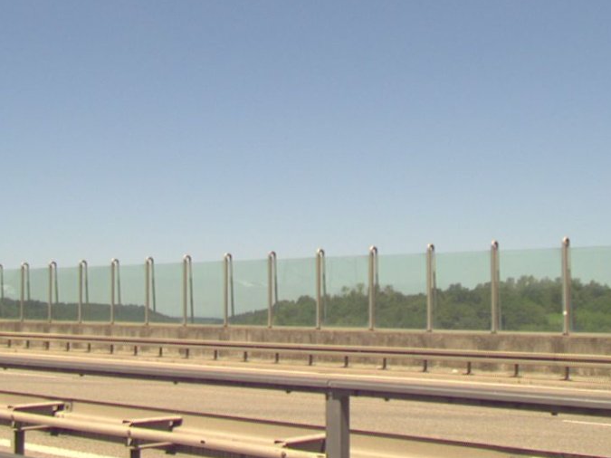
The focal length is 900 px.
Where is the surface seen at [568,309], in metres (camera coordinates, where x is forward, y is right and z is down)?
(24.09, 6.81, 2.04)

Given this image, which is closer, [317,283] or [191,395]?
[191,395]

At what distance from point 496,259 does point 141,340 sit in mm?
14311

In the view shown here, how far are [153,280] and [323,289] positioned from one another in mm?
8001

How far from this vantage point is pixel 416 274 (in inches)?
1061

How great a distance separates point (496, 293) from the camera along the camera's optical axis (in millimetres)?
25393

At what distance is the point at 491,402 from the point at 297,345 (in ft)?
41.0

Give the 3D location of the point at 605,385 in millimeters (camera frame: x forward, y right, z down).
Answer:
(22448, 7236, 3710)

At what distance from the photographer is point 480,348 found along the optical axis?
25.4 m

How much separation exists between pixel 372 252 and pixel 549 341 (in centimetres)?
605

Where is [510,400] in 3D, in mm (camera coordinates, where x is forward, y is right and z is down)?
(17793, 3955, 3259)

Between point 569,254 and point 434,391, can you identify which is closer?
point 434,391

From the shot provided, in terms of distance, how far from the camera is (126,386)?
64.2 ft

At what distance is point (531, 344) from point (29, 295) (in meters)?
23.0

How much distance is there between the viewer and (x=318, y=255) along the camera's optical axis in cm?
2908

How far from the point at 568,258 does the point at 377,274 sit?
594cm

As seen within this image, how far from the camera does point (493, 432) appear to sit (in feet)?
39.6

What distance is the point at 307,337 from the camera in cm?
2885

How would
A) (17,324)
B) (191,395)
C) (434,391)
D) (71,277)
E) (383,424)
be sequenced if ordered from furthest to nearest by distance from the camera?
(17,324), (71,277), (434,391), (191,395), (383,424)

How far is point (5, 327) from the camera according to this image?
38870 mm

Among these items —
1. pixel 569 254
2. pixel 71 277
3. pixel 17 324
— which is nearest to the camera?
pixel 569 254

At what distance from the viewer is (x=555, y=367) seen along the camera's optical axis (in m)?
23.3

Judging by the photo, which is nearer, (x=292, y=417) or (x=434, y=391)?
(x=292, y=417)
